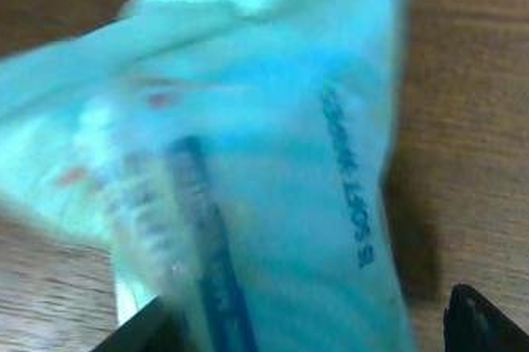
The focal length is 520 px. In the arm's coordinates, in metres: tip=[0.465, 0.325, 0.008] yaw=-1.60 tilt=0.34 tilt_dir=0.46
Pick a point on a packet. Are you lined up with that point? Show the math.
Packet: pixel (176, 137)
Going straight down, the gripper lands at: (317, 310)
Gap right in the image ≈ -0.022 m
Gap up in the image ≈ 0.033 m
Image right, in the arm's axes = (cos(yaw), sin(yaw)) = (cos(-1.60), sin(-1.60)) = (-0.029, -1.000)
Image up, in the arm's axes = (-sin(yaw), cos(yaw)) = (1.000, -0.029)
Move = gap right * image right + gap up * image up = -0.022 * (-0.029, -1.000) + 0.033 * (1.000, -0.029) = (0.034, 0.021) m
New position = tip + move = (0.465, 0.325) + (0.034, 0.021) = (0.499, 0.346) m
Length of the move = sqrt(0.034^2 + 0.021^2) = 0.040 m
Lined up (within 0.02 m)? 0.040 >= 0.02, so no
